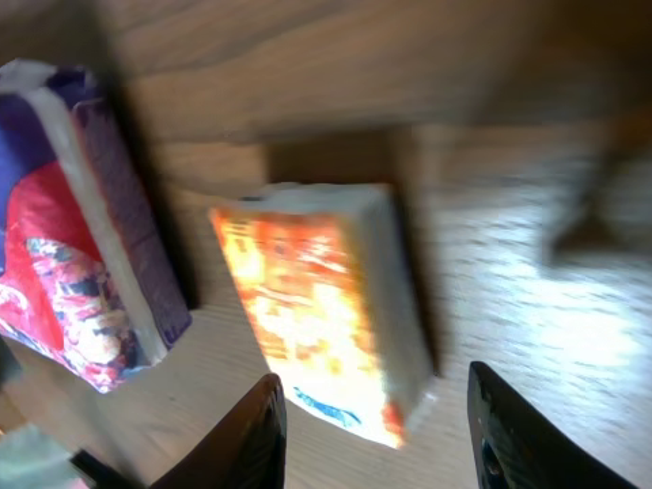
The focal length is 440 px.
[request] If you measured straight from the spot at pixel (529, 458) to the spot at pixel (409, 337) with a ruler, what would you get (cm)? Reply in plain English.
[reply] The estimated distance from the spot at pixel (409, 337) to the spot at pixel (529, 458) is 6.4 centimeters.
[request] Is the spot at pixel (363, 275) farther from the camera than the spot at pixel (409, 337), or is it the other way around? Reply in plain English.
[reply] Out of the spot at pixel (363, 275) and the spot at pixel (409, 337), the one further from the camera is the spot at pixel (409, 337).
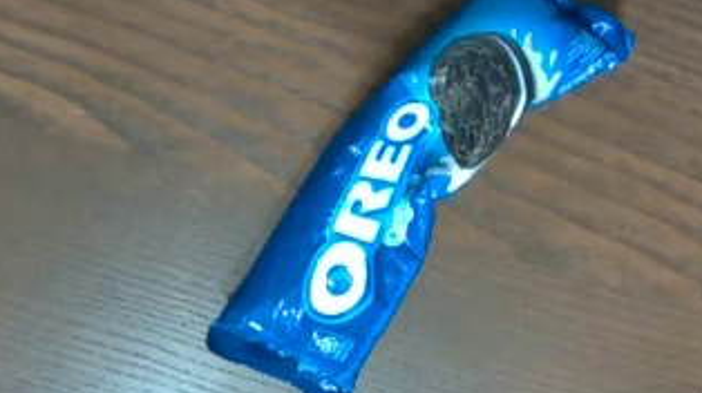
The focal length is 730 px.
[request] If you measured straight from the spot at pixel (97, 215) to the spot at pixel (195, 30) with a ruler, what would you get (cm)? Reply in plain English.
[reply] The estimated distance from the spot at pixel (195, 30) to the spot at pixel (97, 215) is 8.5 centimeters.
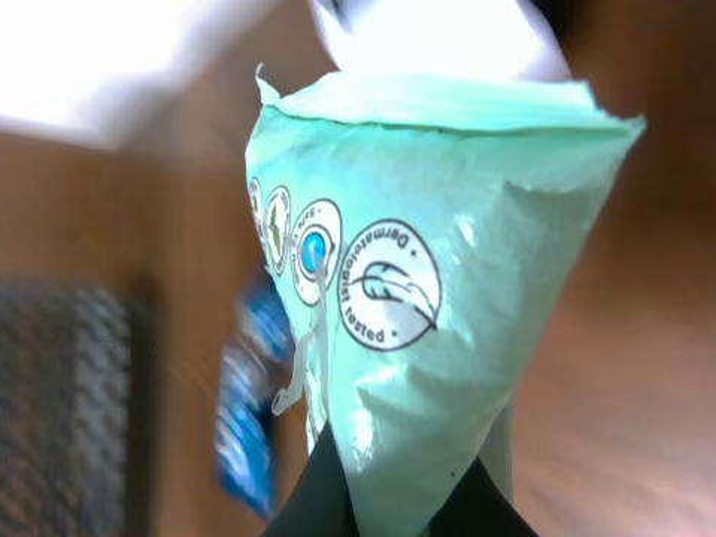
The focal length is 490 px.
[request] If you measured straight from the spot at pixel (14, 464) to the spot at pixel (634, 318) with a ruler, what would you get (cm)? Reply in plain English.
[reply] The estimated distance from the spot at pixel (634, 318) to the spot at pixel (14, 464) is 55.9 centimeters.
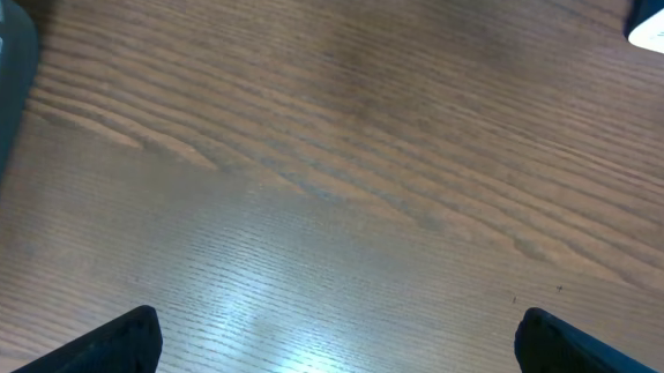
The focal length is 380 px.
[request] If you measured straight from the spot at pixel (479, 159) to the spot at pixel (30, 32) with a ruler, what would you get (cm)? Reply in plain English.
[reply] The estimated distance from the spot at pixel (30, 32) to the spot at pixel (479, 159) is 34.9 centimeters.
